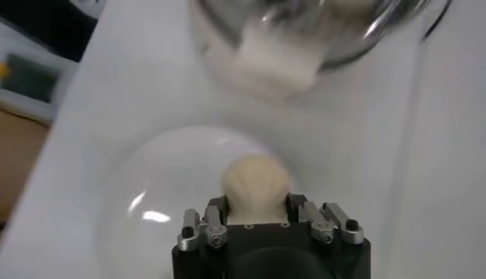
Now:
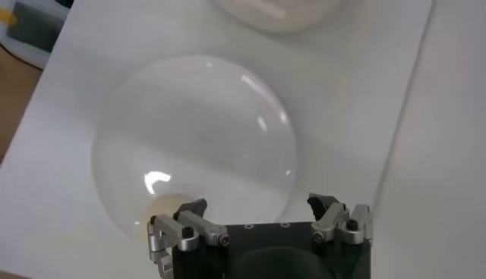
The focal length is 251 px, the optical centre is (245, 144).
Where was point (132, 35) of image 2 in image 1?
[126, 111]
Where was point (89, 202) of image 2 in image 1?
out of view
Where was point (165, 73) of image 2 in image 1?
[159, 149]
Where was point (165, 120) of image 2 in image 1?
[160, 195]
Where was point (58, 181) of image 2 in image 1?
[48, 265]
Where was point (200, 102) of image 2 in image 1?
[194, 175]
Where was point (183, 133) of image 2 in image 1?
[178, 207]
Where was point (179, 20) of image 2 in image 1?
[173, 94]
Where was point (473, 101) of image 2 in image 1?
[451, 154]
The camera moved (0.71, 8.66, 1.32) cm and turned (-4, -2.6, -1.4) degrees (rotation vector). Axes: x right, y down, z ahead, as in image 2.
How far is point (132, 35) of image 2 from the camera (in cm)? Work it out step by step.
Match in image 1: (126, 111)
Lens distortion: small
Without the rotation = (126, 111) rotated by (4, 2.6, 1.4) degrees = (139, 91)
Shift in y = 91 - 35 = 56 px
Pixels from centre = 91 - 144 = -53 px
Depth = (focal length × move down - pixels from centre × move ahead) / shift = (251 × 8.66 - (-53) × 1.32) / 56 = (2173.66 - (-69.96)) / 56 = 2243.62 / 56 = 40.1 cm
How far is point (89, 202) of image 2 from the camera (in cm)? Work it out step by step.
Match in image 1: out of view, so can't triangulate
Depth by eye ≈ 37.2 cm
